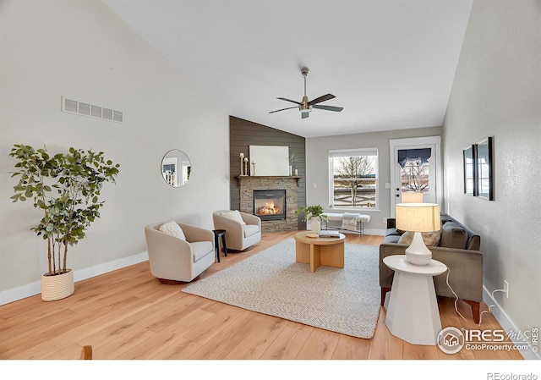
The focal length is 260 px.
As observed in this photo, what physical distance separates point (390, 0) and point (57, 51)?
3.83 meters

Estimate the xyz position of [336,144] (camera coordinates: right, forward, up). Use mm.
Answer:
(1679, 6547, 1155)

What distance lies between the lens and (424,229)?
6.66ft

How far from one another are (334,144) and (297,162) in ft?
3.36

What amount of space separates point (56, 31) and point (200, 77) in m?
2.13

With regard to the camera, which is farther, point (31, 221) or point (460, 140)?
point (460, 140)

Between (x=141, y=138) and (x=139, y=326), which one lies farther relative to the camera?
(x=141, y=138)

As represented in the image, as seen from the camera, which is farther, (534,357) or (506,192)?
(506,192)

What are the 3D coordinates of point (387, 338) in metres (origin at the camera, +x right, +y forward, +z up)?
(0.91, 2.02, -1.16)

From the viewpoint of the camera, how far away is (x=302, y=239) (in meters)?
3.65

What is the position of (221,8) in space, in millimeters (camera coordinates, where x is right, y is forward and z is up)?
(-601, 3146, 2210)

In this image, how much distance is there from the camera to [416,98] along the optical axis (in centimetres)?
445

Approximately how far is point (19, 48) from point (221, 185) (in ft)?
12.1

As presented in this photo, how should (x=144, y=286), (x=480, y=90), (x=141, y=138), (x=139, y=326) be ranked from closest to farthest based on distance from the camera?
(x=139, y=326)
(x=480, y=90)
(x=144, y=286)
(x=141, y=138)

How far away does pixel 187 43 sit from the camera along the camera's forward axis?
3.95 m

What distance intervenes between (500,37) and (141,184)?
4.54 m

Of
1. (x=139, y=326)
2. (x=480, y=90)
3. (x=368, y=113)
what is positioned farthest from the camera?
(x=368, y=113)

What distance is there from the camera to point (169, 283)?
3223 millimetres

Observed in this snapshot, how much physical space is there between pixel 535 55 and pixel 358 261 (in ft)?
10.1

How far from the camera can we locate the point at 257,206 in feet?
21.0

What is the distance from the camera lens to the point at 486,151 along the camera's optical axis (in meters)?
2.46

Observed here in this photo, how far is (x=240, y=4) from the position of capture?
9.88ft

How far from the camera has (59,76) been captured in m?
3.13
